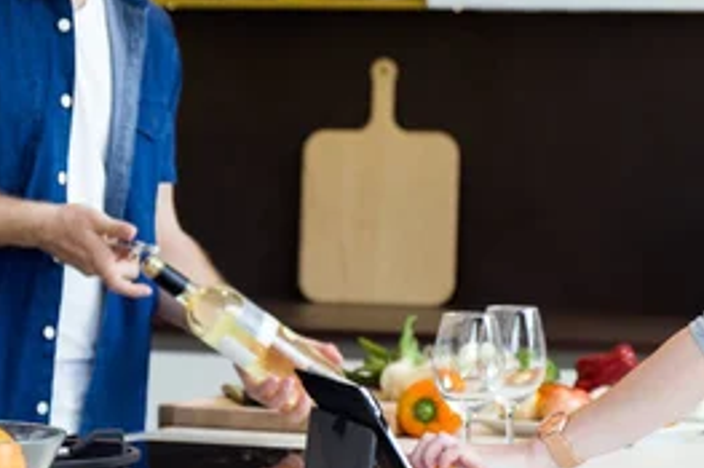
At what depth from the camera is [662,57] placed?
210 inches

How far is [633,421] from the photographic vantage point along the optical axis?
96.2 inches

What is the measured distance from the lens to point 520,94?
5438mm

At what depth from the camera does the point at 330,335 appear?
4930 millimetres

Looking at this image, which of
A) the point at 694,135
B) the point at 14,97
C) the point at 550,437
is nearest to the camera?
the point at 550,437

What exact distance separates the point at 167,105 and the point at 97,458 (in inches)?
42.6

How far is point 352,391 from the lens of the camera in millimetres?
2442

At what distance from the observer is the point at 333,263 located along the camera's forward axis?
216 inches

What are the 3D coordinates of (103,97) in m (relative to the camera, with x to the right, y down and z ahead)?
(-0.35, -0.19, 3.67)

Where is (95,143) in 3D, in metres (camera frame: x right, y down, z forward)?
(-0.35, -0.13, 3.65)

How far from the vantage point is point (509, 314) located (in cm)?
293

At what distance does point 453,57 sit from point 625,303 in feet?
2.04

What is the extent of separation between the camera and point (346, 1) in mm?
5210

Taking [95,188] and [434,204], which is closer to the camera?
[95,188]

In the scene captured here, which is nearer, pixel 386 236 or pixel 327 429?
pixel 327 429

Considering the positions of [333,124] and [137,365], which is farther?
[333,124]

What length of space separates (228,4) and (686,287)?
109 cm

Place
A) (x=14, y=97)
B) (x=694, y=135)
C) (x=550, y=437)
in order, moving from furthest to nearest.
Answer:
1. (x=694, y=135)
2. (x=14, y=97)
3. (x=550, y=437)

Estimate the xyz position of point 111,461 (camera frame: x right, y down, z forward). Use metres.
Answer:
(-0.25, 0.24, 2.77)

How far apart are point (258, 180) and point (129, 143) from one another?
1958 mm

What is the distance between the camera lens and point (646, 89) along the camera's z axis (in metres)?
5.36

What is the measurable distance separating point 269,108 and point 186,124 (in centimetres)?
19

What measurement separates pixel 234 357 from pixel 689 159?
2.42 meters
